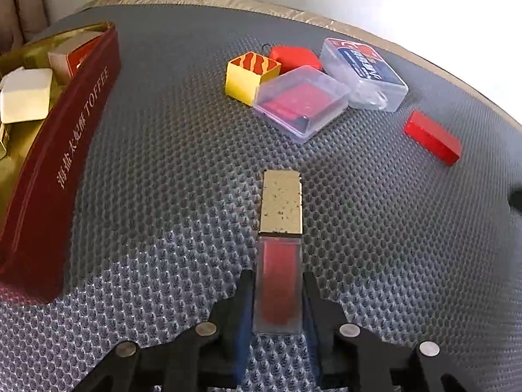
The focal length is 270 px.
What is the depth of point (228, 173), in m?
0.17
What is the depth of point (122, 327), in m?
0.11
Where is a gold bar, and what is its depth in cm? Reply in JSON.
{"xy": [281, 199], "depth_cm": 13.5}
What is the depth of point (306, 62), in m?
0.23
